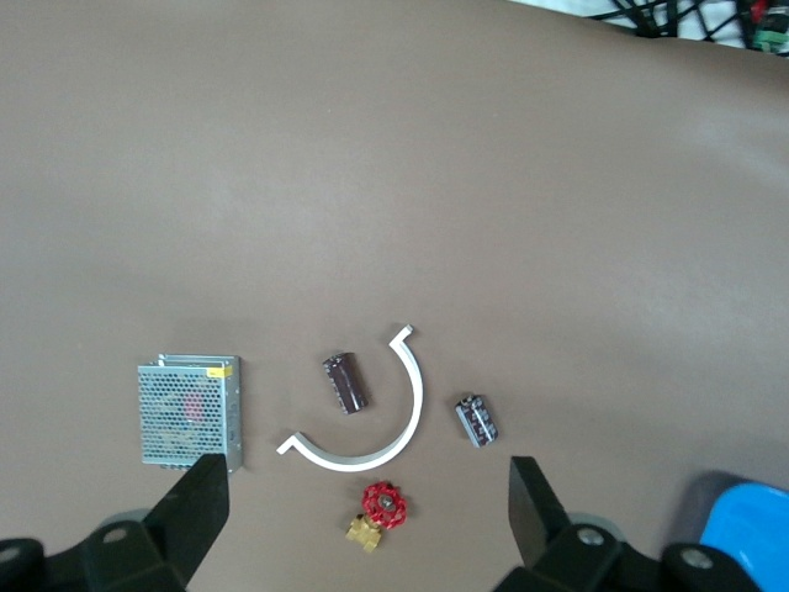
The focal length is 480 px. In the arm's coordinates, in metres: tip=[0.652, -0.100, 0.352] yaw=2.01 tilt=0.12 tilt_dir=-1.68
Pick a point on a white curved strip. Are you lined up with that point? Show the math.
White curved strip: pixel (329, 461)
Spot straight below the gripper: (422, 349)
Error right in the picture ≈ -0.102 m
Error up in the picture ≈ -0.120 m
Picture right, in the arm's axes = (cos(yaw), sin(yaw)) = (cos(2.01), sin(2.01)) = (-0.425, 0.905)
Picture up, in the arm's axes = (-sin(yaw), cos(yaw)) = (-0.905, -0.425)
Move = error right × picture right + error up × picture up = -0.102 × (-0.425, 0.905) + (-0.120) × (-0.905, -0.425) = (0.152, -0.041) m
Target = tip + move = (0.652, -0.100) + (0.152, -0.041) = (0.804, -0.141) m
Length of the move = √(0.152² + (-0.041)²) = 0.157 m
Lined up (within 0.02 m)? 0.157 ≥ 0.02, so no
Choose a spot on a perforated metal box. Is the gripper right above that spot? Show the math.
Perforated metal box: pixel (190, 394)
Spot straight below the gripper: (422, 349)
Error right in the picture ≈ -0.250 m
Error up in the picture ≈ -0.044 m
Picture right, in the arm's axes = (cos(yaw), sin(yaw)) = (cos(2.01), sin(2.01)) = (-0.425, 0.905)
Picture up, in the arm's axes = (-sin(yaw), cos(yaw)) = (-0.905, -0.425)
Move = error right × picture right + error up × picture up = -0.250 × (-0.425, 0.905) + (-0.044) × (-0.905, -0.425) = (0.146, -0.208) m
Target = tip + move = (0.652, -0.100) + (0.146, -0.208) = (0.798, -0.308) m
Length of the move = √(0.146² + (-0.208)²) = 0.254 m
Lined up (within 0.02 m)? 0.254 ≥ 0.02, so no
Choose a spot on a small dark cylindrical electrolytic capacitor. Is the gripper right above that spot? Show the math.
Small dark cylindrical electrolytic capacitor: pixel (340, 366)
Spot straight below the gripper: (422, 349)
Error right in the picture ≈ -0.086 m
Error up in the picture ≈ -0.016 m
Picture right, in the arm's axes = (cos(yaw), sin(yaw)) = (cos(2.01), sin(2.01)) = (-0.425, 0.905)
Picture up, in the arm's axes = (-sin(yaw), cos(yaw)) = (-0.905, -0.425)
Move = error right × picture right + error up × picture up = -0.086 × (-0.425, 0.905) + (-0.016) × (-0.905, -0.425) = (0.051, -0.071) m
Target = tip + move = (0.652, -0.100) + (0.051, -0.071) = (0.703, -0.171) m
Length of the move = √(0.051² + (-0.071)²) = 0.087 m
Lined up (within 0.02 m)? 0.087 ≥ 0.02, so no
